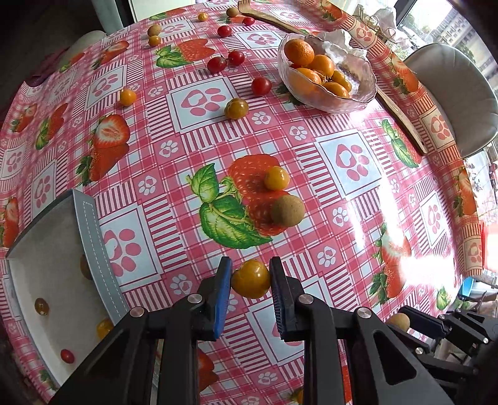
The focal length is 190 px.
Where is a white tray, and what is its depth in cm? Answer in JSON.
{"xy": [91, 236], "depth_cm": 12.3}
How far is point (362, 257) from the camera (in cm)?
16.8
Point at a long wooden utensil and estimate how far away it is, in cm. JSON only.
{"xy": [402, 117], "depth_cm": 20.5}
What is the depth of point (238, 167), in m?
0.171
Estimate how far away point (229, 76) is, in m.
0.192
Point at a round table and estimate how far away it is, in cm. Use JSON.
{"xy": [358, 193], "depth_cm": 18.0}
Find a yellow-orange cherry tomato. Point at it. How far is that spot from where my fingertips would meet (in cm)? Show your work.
Where the fingertips would meet: at (250, 262), depth ≈ 13.1 cm
Yellow-orange cherry tomato: at (251, 279), depth ≈ 10.8 cm
Forward = object depth - fingertip depth = 10.8 - 13.1 = -2.3 cm
Right of the fingertips ≈ 0.1 cm
Down from the fingertips ≈ 0.4 cm
Distance = √(forward² + right² + down²) = √((-2.3)² + 0.1² + 0.4²) = 2.3 cm
